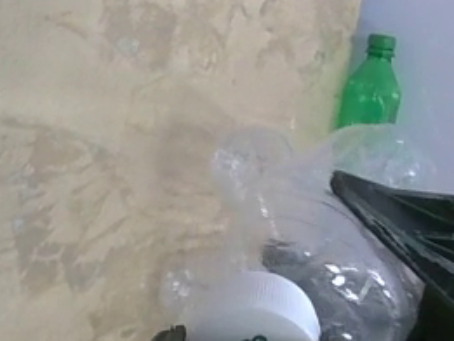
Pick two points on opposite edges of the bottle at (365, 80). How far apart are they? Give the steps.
Real size ~ 5.4 cm
Endpoints: (347, 80), (397, 80)
Size in the image = 397 - 347 = 50 px
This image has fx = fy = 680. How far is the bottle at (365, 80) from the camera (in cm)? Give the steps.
Depth = focal length * real size / size in the image = 680 * 5.4 / 50 = 73.4 cm
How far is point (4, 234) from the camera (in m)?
0.37
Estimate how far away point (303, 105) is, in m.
0.67
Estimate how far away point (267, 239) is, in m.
0.23
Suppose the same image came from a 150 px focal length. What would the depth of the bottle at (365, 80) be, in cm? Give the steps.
Depth = focal length * real size / size in the image = 150 * 5.4 / 50 = 16.2 cm
